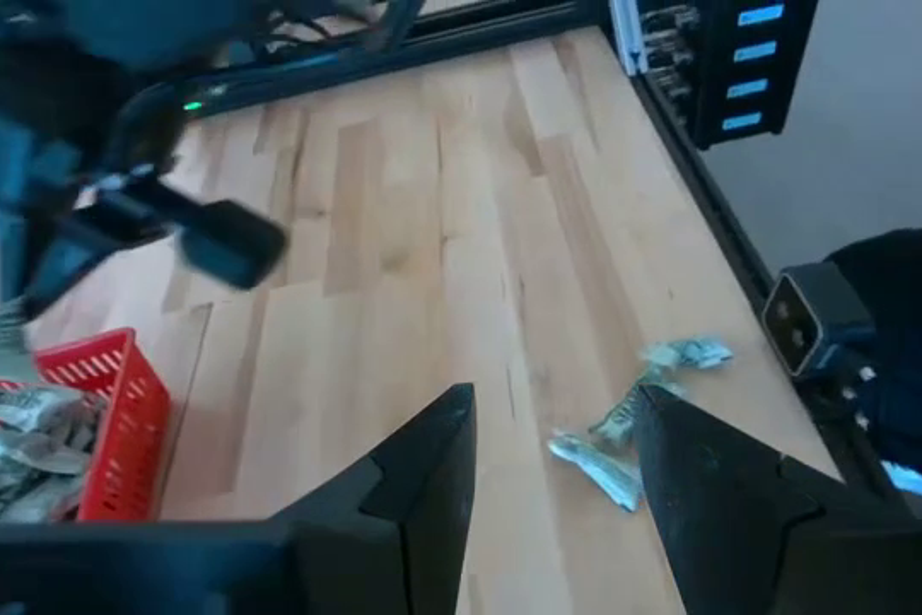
| sideways offset of the red basket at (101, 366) from fingertips (cm; positive means right) | -25.9 |
| axial distance tip to the red basket (cm) | 20.7 |
